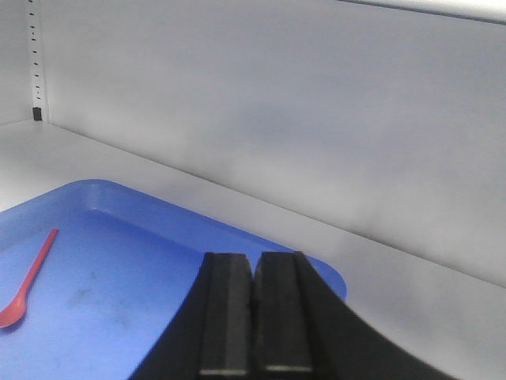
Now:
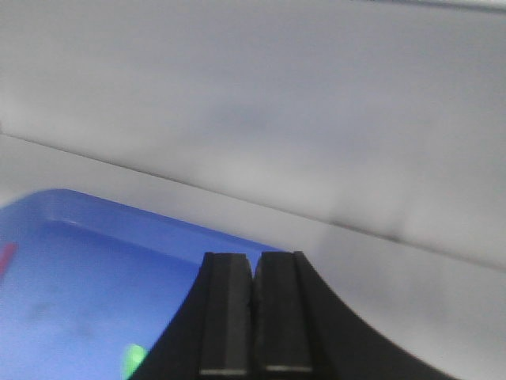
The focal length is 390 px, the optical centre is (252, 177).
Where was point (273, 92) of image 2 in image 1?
[307, 100]
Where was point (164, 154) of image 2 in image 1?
[196, 152]
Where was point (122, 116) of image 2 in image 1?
[157, 112]
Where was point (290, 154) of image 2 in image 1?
[319, 161]
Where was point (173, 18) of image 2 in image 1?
[215, 22]
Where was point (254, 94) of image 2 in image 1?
[288, 101]
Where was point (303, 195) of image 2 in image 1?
[329, 201]
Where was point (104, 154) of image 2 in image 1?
[138, 147]
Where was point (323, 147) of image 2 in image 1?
[353, 157]
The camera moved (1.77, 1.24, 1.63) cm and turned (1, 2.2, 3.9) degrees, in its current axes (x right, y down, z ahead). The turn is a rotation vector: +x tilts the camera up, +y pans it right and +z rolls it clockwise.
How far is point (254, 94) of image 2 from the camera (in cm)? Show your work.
In image 1: (288, 101)
Lens distortion: small
Without the rotation = (288, 101) rotated by (-1, -2.2, -3.9) degrees = (268, 106)
Shift in x = 268 - 254 = 14 px
Pixels from centre = 268 - 252 = 16 px
Depth = (focal length * move right - pixels from centre * move ahead) / shift = (390 * 1.77 - 16 * 1.63) / 14 = (690.3 - 26.08) / 14 = 664.22 / 14 = 47.4 cm
